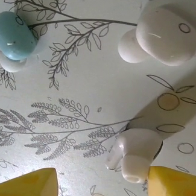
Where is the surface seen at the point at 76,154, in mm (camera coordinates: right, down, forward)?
(-12, 30, 128)

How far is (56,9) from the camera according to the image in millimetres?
98

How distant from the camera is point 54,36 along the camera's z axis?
0.104 metres

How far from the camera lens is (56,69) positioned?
0.111 meters

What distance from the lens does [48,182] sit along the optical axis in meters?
0.080

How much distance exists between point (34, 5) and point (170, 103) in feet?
0.236

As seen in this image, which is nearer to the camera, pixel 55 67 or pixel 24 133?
pixel 55 67

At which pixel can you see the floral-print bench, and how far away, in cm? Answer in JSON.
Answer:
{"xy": [86, 101], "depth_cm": 11.1}

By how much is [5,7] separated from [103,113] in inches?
2.64

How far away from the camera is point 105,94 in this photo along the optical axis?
0.348 feet

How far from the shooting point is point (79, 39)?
100 mm

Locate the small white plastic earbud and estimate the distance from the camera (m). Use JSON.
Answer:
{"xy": [134, 155], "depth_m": 0.098}

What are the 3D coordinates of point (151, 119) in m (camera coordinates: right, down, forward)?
(0.023, 0.009, 0.102)

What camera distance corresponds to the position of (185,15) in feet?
0.265

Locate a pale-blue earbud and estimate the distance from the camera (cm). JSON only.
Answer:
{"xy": [13, 34], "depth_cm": 9.7}

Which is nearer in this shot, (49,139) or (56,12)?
(56,12)

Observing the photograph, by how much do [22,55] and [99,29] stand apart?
3.6 cm

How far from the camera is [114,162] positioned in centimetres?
11.6

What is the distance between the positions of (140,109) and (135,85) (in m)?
0.012

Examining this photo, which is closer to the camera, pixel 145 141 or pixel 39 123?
pixel 145 141
